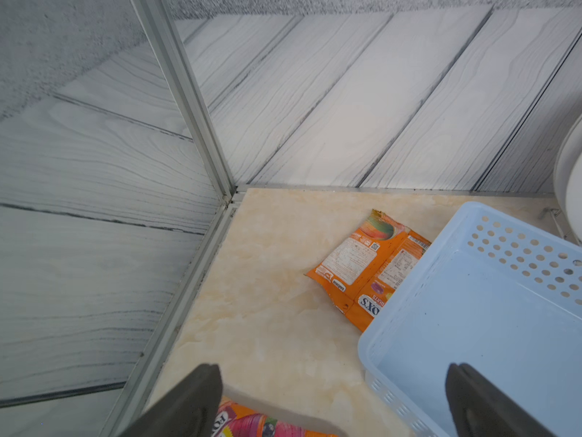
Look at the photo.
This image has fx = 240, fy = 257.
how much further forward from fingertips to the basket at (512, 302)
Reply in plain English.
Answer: 17.7 centimeters.
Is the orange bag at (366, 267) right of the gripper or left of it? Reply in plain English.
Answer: Right!
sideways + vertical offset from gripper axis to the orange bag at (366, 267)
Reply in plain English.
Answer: You'd move 5.6 centimeters to the right and 10.3 centimeters down.
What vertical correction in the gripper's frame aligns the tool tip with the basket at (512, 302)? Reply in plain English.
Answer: In the gripper's frame, the vertical correction needed to align with the basket at (512, 302) is 13.0 centimeters down.
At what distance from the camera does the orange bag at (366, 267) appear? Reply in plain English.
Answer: Maybe 33.0 centimeters.
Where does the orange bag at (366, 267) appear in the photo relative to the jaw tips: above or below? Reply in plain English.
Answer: The orange bag at (366, 267) appears above the jaw tips in the photo.
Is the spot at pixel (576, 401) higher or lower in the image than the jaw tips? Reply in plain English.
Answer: The spot at pixel (576, 401) is lower in the image.
